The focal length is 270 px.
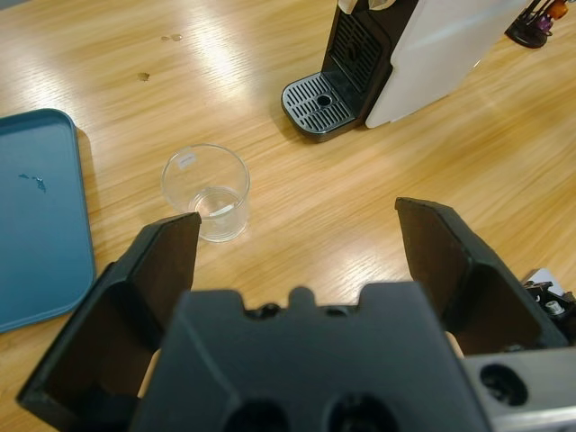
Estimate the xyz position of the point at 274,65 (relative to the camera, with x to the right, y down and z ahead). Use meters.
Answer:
(-0.027, -0.242, 0.384)

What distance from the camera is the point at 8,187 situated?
0.916 ft

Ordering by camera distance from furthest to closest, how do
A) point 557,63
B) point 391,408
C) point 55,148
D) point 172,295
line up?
point 557,63
point 55,148
point 172,295
point 391,408

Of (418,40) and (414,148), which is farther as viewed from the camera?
(414,148)

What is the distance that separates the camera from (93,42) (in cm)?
35.2

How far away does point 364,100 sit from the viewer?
316 millimetres

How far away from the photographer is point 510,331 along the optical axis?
6.6 centimetres

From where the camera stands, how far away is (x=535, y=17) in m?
0.459

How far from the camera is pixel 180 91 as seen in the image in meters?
0.348

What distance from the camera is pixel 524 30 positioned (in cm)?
48.0

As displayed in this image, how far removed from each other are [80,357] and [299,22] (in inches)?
20.04

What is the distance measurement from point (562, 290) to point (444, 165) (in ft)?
0.709

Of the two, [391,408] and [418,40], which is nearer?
[391,408]

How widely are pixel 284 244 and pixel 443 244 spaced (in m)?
0.226

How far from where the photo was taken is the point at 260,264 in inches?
11.61

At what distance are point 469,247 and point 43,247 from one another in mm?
360

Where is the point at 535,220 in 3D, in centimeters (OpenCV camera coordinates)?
(33.5, -1.8, 36.6)
